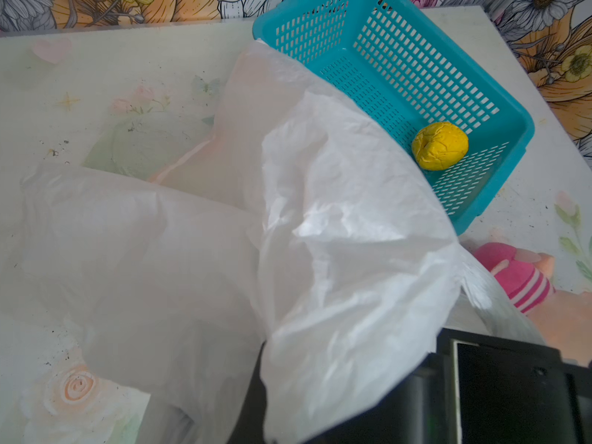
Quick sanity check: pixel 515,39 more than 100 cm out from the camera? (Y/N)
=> N
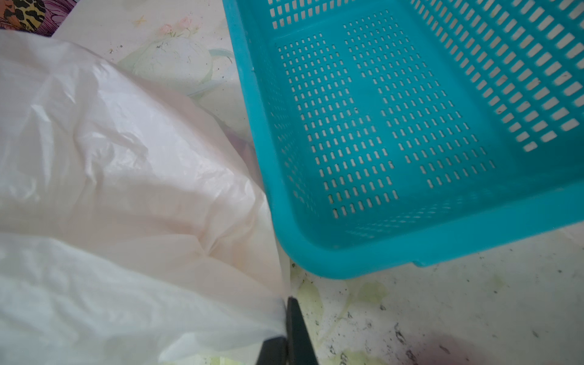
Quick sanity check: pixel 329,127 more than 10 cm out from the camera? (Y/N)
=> Y
